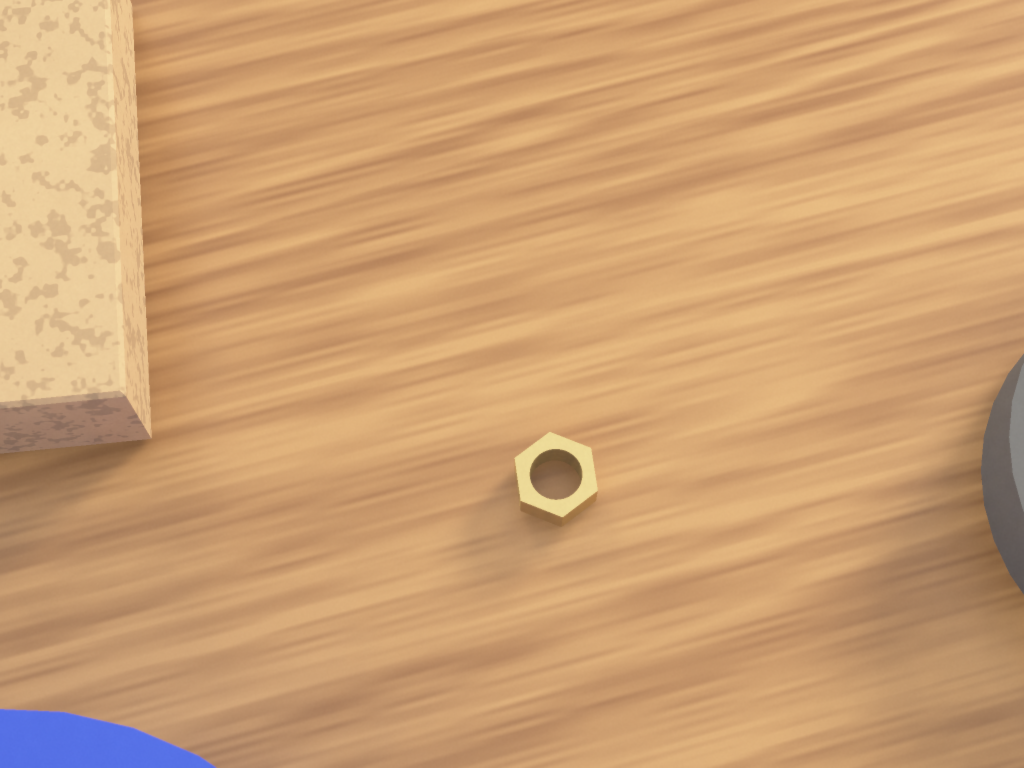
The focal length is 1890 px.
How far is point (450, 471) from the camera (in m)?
0.320
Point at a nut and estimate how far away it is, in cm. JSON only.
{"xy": [565, 454], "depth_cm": 31.6}
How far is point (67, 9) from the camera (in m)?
0.320
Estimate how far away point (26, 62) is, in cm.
31.7
